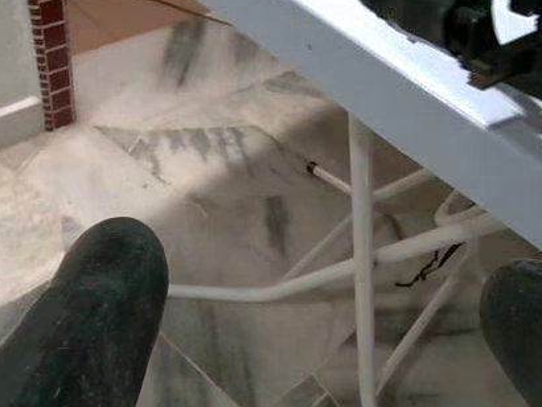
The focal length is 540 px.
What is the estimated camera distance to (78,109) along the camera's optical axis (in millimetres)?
1189

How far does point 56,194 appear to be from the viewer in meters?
1.03

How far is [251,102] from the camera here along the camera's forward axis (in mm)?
1341

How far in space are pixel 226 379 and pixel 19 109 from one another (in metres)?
0.64

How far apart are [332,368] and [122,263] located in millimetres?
893

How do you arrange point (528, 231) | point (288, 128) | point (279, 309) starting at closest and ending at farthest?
point (528, 231), point (279, 309), point (288, 128)

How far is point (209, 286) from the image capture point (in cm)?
90.6

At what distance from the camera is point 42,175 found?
1.05 m

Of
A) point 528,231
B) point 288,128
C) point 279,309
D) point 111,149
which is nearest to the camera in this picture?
point 528,231

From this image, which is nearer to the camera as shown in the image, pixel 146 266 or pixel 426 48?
pixel 146 266

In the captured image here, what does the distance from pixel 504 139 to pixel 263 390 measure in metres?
0.72

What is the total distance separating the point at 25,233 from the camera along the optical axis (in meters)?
0.96

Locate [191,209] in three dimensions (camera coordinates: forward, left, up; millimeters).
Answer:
(1076, 160, -13)

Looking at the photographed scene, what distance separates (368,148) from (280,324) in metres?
0.48

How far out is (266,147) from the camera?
1.25 m

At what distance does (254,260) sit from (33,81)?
21.07 inches

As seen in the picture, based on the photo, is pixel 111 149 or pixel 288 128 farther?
pixel 288 128

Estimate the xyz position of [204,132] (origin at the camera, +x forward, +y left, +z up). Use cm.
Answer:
(123.0, 15.1, 15.8)

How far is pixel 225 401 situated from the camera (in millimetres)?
855

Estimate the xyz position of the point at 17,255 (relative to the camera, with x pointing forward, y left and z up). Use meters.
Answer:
(0.934, 0.435, -0.091)

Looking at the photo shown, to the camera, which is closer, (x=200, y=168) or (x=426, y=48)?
(x=426, y=48)

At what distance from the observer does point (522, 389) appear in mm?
88

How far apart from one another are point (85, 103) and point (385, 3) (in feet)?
3.51
